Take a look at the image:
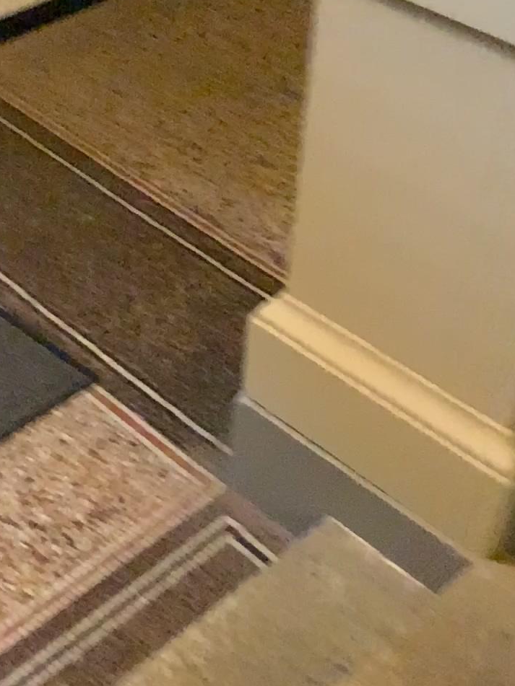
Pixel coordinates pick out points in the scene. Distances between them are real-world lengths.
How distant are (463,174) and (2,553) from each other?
1.25 m

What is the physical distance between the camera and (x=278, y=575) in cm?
223

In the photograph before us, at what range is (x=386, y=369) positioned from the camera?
2.10m

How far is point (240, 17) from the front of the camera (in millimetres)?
4396

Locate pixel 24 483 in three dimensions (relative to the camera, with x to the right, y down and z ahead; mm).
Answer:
(-524, 315, 2547)

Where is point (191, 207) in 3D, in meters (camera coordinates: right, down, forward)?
(-0.19, -0.40, 3.43)

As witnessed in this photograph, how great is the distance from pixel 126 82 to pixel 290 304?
201cm

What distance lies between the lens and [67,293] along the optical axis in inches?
121

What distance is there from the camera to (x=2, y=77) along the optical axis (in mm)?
3924

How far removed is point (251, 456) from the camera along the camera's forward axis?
246cm

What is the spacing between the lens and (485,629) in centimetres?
199

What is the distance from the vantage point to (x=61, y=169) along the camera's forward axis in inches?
140

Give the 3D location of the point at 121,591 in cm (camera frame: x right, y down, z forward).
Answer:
(-28, 51, 234)

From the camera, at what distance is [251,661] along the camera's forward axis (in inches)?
81.6
